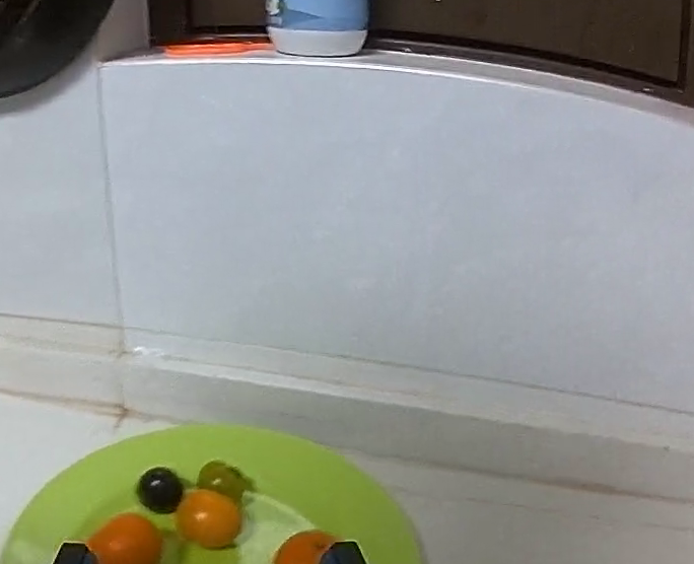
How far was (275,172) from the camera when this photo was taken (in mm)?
358

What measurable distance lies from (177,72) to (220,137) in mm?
46

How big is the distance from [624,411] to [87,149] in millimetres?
383

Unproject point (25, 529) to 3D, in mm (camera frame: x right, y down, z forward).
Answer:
(-169, 130, 282)

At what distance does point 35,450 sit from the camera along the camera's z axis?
37.0 cm

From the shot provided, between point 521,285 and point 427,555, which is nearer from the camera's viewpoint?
point 427,555

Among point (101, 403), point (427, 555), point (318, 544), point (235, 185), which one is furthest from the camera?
point (101, 403)

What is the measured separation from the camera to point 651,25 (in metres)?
0.35

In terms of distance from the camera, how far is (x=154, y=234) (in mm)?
382

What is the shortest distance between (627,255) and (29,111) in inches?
14.80

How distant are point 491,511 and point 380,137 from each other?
9.07 inches

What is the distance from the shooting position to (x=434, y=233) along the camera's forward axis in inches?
14.19

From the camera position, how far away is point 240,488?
1.089ft

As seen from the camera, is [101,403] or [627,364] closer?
[627,364]

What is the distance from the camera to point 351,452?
403 millimetres

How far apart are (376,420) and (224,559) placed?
0.452 ft

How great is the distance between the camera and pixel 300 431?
40.6 cm

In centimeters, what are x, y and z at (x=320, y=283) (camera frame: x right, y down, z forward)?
(-1.6, 0.1, 38.1)

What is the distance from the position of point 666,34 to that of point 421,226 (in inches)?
8.69

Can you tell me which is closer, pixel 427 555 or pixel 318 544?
pixel 318 544

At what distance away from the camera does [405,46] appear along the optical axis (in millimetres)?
379

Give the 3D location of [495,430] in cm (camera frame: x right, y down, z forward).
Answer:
(9.8, 9.1, 38.7)

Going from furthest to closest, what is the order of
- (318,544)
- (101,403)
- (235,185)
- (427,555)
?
(101,403) → (235,185) → (427,555) → (318,544)
